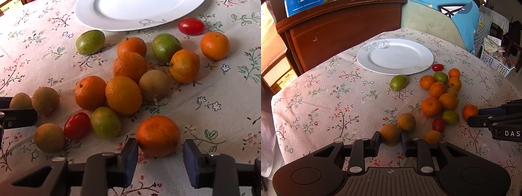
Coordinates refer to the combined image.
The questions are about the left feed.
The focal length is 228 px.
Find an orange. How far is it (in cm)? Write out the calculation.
Pixel: (159, 135)
Edges: (151, 116), (166, 155)
Span in pixels = √((166 - 151)² + (155 - 116)²) = 42 px
Actual span ≈ 3.1 cm
Depth = focal length × actual span / span in pixels = 228 × 3.1 / 42 = 16.8 cm
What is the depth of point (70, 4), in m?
0.351
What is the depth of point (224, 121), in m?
0.188
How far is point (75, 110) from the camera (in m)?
0.211
